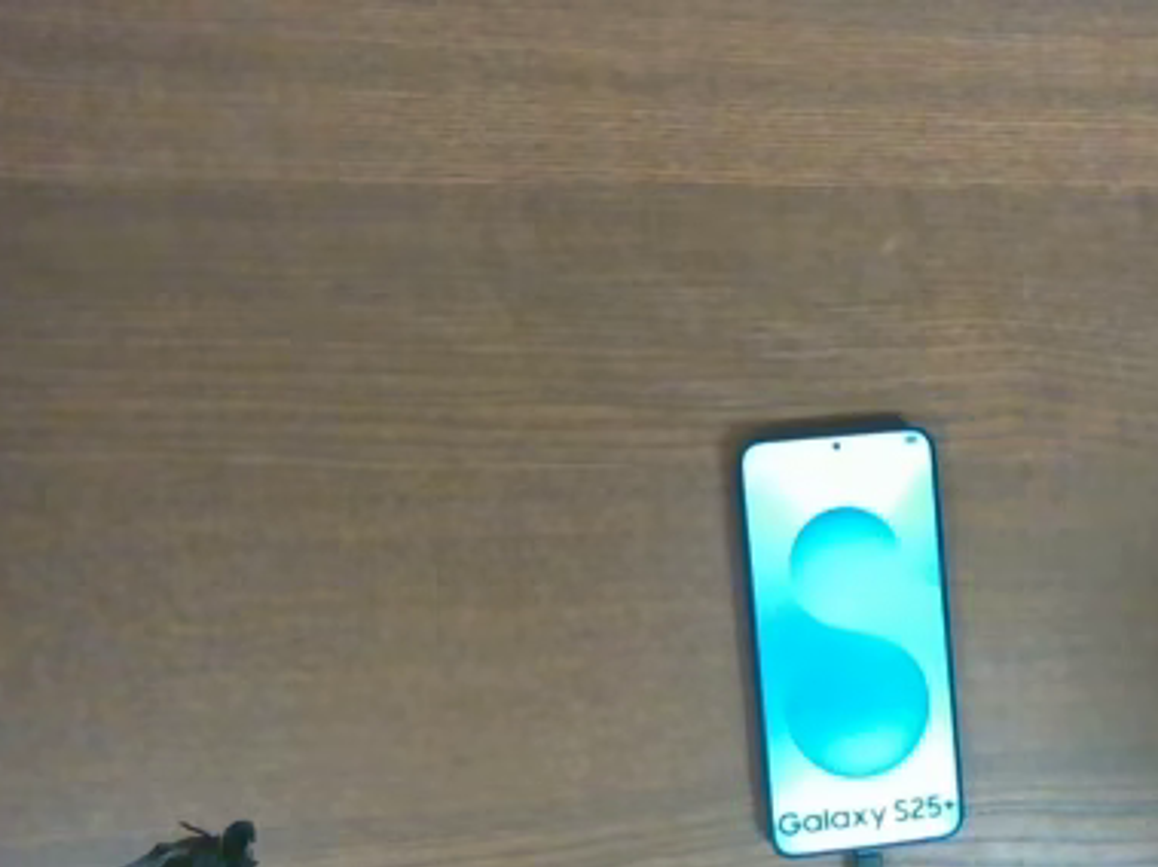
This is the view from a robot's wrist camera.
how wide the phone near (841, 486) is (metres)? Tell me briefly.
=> To fit around the phone near (841, 486), the fingers should spread 0.075 m.
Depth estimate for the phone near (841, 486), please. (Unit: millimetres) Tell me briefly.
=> In camera coordinates, the phone near (841, 486) has a depth of 373 mm.
